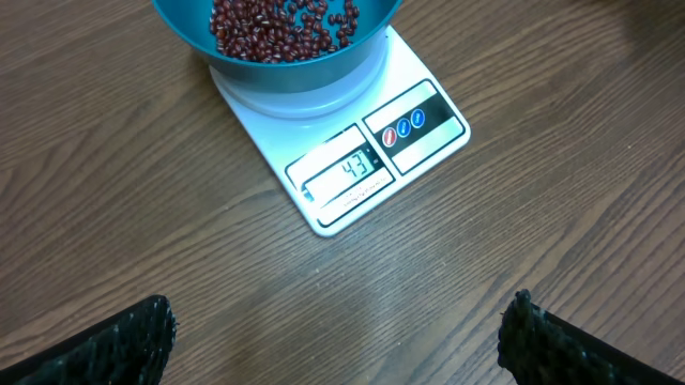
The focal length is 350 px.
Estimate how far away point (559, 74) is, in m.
0.313
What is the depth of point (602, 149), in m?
0.296
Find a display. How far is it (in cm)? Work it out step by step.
Position in the image: (348, 171)
Edge pixels: (312, 195), (368, 158)
Span in the image = √((368 − 312)² + (195 − 158)²) = 67 px
Actual span ≈ 5.2 cm
Depth = focal length × actual span / span in the image = 350 × 5.2 / 67 = 27.2 cm
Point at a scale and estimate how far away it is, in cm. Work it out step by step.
Position in the image: (350, 137)
Edge pixels: (265, 157), (415, 55)
Span in the image = √((415 − 265)² + (157 − 55)²) = 181 px
Actual span ≈ 15.0 cm
Depth = focal length × actual span / span in the image = 350 × 15.0 / 181 = 29.0 cm
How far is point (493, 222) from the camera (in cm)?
27.8
